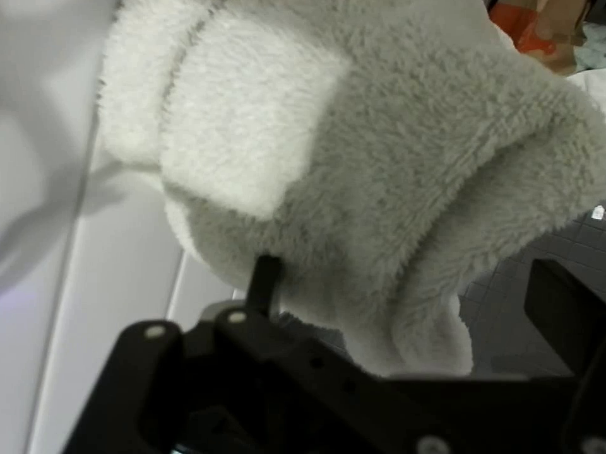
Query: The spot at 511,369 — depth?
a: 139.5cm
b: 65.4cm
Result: a
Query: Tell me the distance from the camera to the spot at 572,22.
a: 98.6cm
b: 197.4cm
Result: a
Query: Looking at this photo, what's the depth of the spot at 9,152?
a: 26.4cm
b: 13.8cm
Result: b
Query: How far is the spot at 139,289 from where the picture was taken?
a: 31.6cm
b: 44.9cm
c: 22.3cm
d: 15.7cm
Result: c
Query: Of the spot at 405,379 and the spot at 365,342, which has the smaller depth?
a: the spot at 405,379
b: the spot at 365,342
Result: a
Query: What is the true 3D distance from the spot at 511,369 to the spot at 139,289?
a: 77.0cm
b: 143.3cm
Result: b
